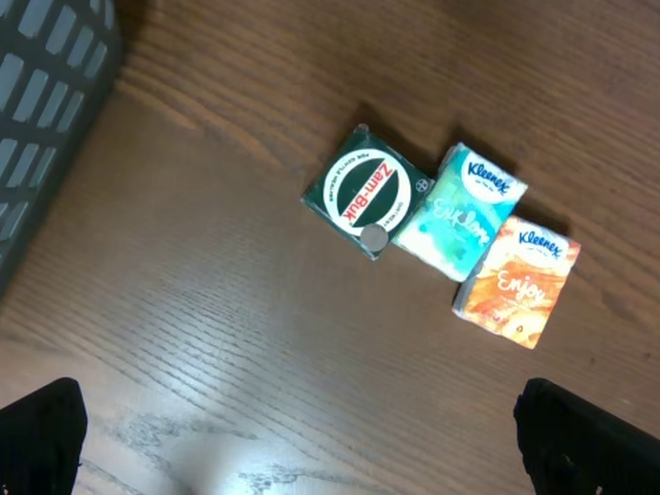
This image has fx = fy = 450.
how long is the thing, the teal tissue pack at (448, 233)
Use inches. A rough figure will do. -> I'd say 3 in.
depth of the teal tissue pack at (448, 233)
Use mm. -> Somewhere near 280 mm.
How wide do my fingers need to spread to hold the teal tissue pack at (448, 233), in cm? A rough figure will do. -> Something like 5 cm.
